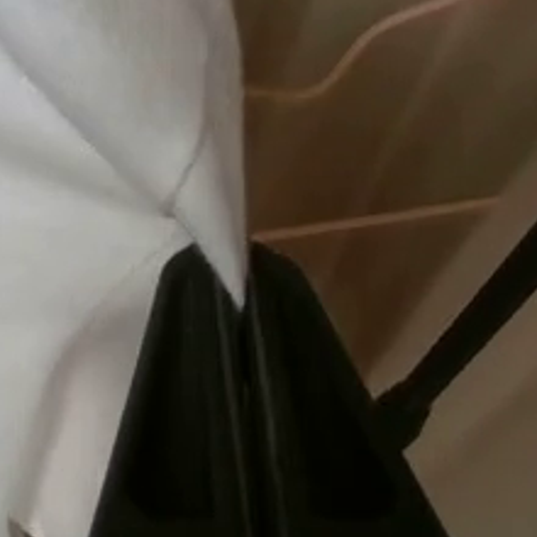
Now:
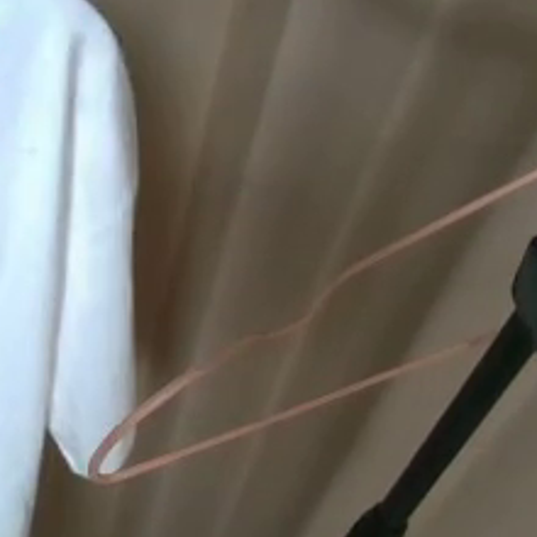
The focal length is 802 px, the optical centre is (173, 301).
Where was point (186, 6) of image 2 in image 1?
out of view
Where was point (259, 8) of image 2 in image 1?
out of view
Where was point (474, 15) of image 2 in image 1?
out of view
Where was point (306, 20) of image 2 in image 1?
out of view
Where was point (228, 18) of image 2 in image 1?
out of view
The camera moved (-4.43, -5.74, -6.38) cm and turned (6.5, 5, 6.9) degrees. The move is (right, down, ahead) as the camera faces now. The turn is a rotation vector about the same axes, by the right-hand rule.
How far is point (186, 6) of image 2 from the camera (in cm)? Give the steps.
Match in image 1: out of view, so can't triangulate
Depth by eye ≈ 64.0 cm
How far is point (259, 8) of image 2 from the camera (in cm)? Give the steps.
Match in image 1: out of view, so can't triangulate
Depth by eye ≈ 59.8 cm
